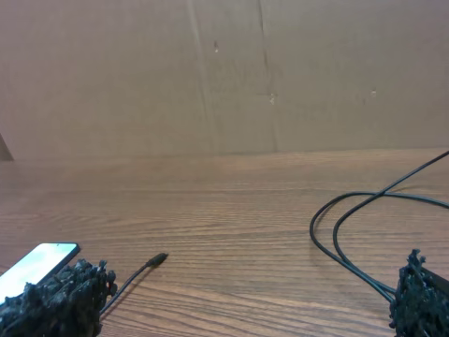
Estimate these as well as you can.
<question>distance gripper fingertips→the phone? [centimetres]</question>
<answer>Around 44.8 centimetres.</answer>
